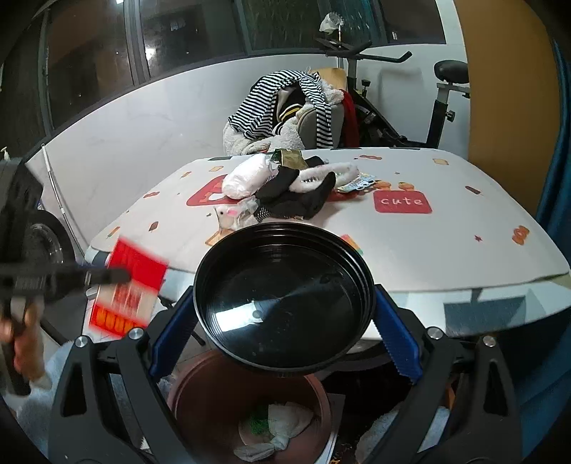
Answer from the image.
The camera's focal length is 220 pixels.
* **straight-line distance the black plate near 283,299 to the spot at 125,165 (cm):** 129.8
* **depth reading for the black plate near 283,299 (cm):** 12.0
* **farther from viewpoint the brown bin near 249,403 vs the spot at 325,242:** brown bin near 249,403
* **deeper object, the spot at 125,165 vs the spot at 337,53:** spot at 125,165
* **the spot at 336,321 vs the spot at 362,181 farther:** spot at 362,181
* **direct distance the spot at 325,242–the brown bin near 249,403 (cm):** 48.7
* **the spot at 171,83 camera distance (cm):** 89.6
